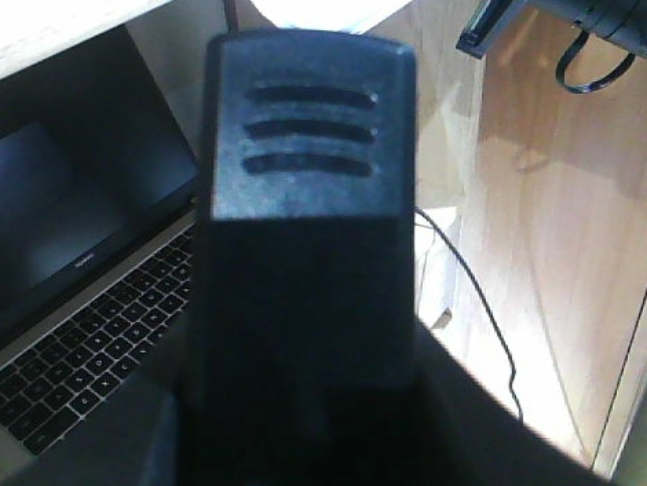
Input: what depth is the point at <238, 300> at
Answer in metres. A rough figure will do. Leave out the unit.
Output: 0.09
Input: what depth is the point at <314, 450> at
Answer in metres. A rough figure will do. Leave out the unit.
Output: 0.09
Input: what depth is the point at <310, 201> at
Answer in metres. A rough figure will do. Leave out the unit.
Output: 0.09
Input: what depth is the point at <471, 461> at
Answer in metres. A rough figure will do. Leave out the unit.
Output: 0.09
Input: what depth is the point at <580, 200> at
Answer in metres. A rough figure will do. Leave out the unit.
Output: 0.80
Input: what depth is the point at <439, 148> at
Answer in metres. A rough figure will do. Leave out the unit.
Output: 0.69
